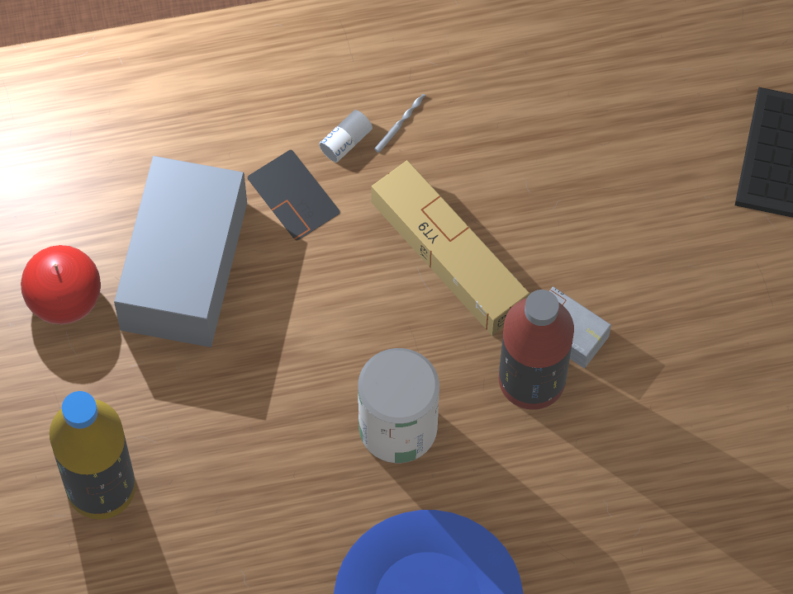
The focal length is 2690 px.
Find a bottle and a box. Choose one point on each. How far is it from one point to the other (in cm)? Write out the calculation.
Bottle: at (92, 456), depth: about 237.1 cm
Box: at (448, 246), depth: about 257.8 cm
Gap in the image plane: about 36.9 cm
Depth gap = 257.8 - 237.1 = 20.7 cm
Total distance = sqrt(gap in the image plane^2 + depth gap^2) = sqrt(36.9^2 + 20.7^2) = 42.3 cm
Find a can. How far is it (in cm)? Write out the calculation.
Pixel: (398, 405)
Opposite edges: (358, 405), (438, 405)
Size in pixels = 438 - 358 = 80 px
Actual size: about 7.2 cm
Distance = focal length * actual size / size in pixels = 2690 * 7.2 / 80 = 242.1 cm
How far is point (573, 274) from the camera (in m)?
2.609
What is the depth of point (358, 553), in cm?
247.8
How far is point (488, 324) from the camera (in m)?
2.568
